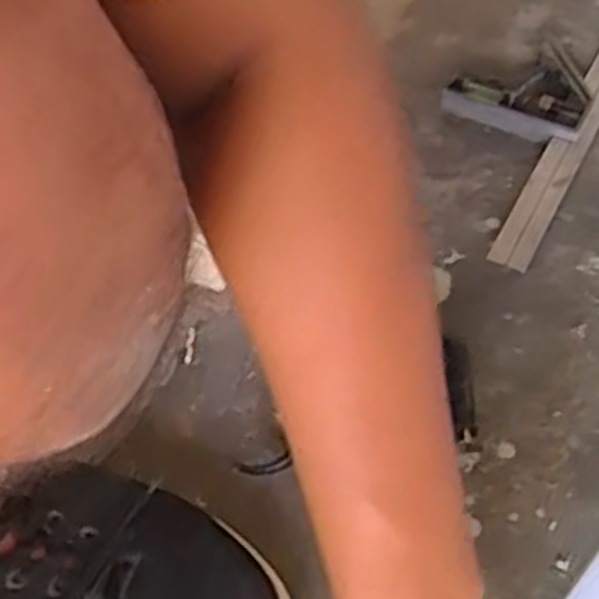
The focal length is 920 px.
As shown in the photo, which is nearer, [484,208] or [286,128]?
[286,128]

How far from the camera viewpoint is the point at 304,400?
1.035 feet

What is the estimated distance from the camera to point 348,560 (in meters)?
0.319

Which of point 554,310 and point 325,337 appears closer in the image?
point 325,337

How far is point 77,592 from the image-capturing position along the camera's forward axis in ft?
1.523

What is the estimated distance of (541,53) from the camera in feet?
2.281

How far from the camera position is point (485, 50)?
0.712m

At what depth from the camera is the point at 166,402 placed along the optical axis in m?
0.569

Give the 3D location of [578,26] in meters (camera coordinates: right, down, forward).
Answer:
(0.221, -0.216, 0.709)

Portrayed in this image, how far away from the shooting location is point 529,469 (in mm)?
513

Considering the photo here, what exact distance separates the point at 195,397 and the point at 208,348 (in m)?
0.041

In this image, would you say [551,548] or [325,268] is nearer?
[325,268]

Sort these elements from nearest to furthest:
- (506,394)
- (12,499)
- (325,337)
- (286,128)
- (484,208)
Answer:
(286,128), (325,337), (12,499), (506,394), (484,208)

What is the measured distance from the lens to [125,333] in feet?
0.590

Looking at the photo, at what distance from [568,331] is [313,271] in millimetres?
308

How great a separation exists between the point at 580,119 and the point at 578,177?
4.8 centimetres

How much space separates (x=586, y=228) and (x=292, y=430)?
35.2 cm

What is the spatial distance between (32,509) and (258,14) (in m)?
0.315

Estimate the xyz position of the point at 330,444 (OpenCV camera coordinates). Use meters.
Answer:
(0.011, 0.049, 0.315)

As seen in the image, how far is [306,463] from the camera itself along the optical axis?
0.322 meters

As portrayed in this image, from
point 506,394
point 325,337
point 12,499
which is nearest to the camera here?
point 325,337

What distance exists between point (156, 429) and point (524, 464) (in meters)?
0.216

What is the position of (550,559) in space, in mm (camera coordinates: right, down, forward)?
(134, 138, 483)
